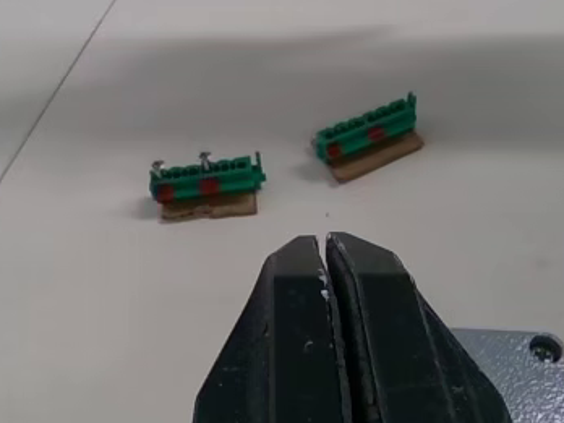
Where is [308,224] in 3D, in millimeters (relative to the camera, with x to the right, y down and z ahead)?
(10, 5, 254)

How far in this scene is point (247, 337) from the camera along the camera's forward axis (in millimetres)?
71

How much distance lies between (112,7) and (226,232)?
202 mm

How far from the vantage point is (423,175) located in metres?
0.27

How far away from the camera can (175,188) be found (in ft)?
0.84

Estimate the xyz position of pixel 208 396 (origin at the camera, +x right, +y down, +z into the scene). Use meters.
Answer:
(-0.008, 0.019, 0.066)

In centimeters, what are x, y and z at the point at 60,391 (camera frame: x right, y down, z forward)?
(-7.4, 6.0, 21.1)

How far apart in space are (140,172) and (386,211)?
10.9 cm

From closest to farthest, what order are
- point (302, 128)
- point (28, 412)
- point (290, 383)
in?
point (290, 383), point (28, 412), point (302, 128)

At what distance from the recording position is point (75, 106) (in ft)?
1.05

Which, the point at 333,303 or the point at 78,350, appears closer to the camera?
the point at 333,303

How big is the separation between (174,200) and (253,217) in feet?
0.11

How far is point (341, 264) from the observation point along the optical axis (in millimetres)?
78

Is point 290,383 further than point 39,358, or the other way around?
point 39,358

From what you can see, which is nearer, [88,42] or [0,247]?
[0,247]

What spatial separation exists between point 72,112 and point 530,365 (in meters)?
0.25

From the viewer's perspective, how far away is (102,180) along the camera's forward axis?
0.28 meters

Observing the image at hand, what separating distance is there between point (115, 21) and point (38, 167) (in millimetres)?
122

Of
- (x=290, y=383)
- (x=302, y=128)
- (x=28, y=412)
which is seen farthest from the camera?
(x=302, y=128)

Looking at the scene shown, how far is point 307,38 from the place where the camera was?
0.34 m

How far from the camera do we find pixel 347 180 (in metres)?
0.27

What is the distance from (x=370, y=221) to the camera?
0.25m
